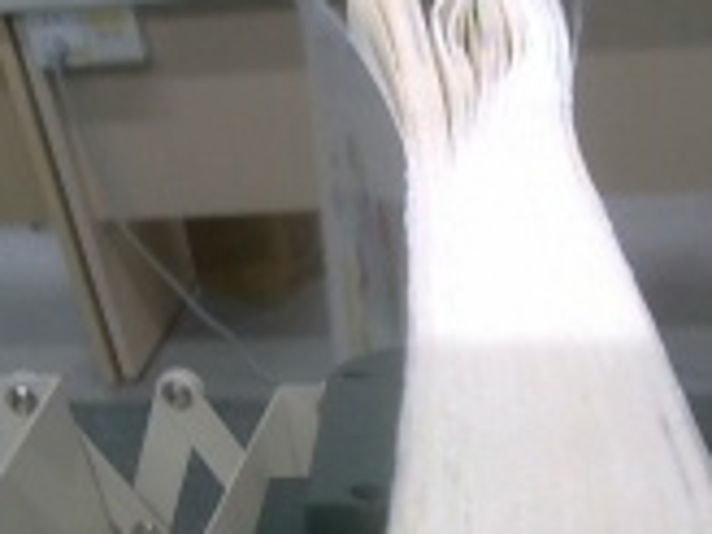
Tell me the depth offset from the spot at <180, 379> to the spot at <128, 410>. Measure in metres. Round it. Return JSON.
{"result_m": 1.4}

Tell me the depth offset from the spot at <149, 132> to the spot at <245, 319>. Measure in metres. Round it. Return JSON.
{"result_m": 0.4}

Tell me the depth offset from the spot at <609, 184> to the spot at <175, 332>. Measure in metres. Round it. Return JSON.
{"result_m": 0.5}

